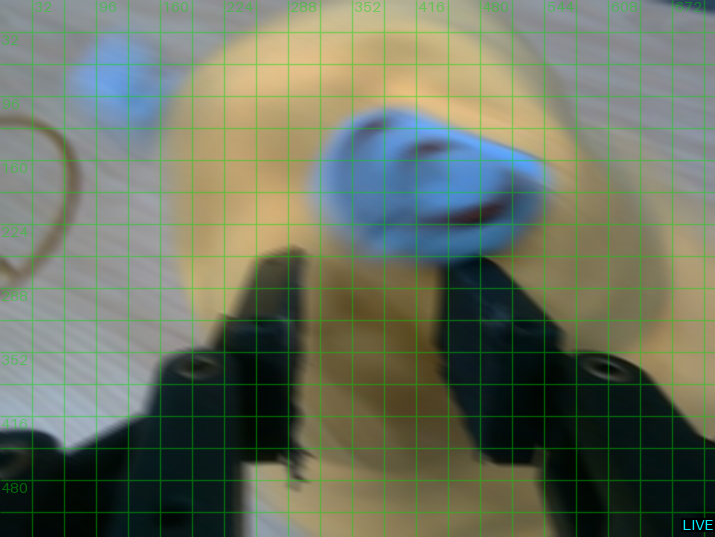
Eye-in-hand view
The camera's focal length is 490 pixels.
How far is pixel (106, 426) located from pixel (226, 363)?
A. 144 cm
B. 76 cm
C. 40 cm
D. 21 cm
D
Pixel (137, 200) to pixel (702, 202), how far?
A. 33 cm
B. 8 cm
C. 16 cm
A
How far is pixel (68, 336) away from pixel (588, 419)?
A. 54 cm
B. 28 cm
B
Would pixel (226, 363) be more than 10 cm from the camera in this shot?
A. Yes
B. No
B
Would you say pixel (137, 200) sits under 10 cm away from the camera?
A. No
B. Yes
A
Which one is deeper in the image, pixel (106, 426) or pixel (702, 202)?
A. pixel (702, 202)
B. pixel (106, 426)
A
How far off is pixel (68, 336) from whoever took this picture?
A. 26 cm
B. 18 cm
A
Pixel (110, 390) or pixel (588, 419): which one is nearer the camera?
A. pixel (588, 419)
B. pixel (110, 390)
A
